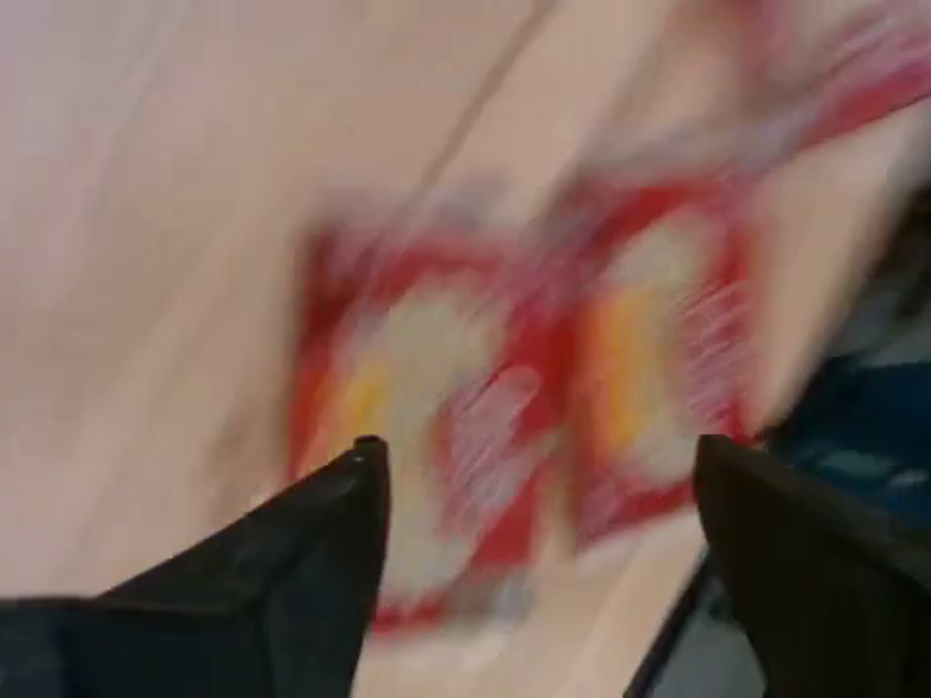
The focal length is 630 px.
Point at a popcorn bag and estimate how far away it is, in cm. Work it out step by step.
Pixel: (425, 332)
Endpoints: (422, 229), (422, 623)
Apparent size = 623 - 229 = 394 px
Real size ~ 15.3 cm
Depth = focal length * real size / apparent size = 630 * 15.3 / 394 = 24.5 cm
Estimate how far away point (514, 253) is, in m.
0.249
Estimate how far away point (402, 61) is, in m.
0.215
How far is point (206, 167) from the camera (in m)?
0.192
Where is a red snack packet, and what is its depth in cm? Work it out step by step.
Pixel: (662, 313)
Endpoints: (655, 177), (664, 513)
Apparent size = sqrt((664 - 655)**2 + (513 - 177)**2) = 336 px
Real size ~ 15.5 cm
Depth = focal length * real size / apparent size = 630 * 15.5 / 336 = 29.1 cm
